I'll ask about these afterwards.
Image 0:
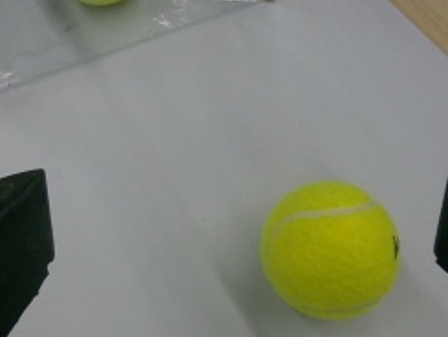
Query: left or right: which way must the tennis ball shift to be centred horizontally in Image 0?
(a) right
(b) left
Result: b
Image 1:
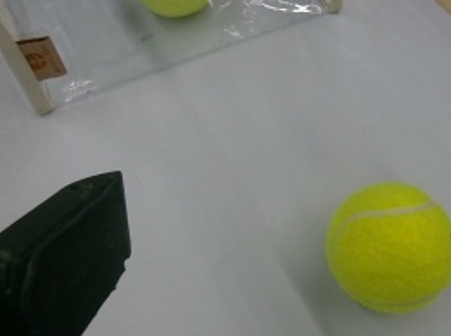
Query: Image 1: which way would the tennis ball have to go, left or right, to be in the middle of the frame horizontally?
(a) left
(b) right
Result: a
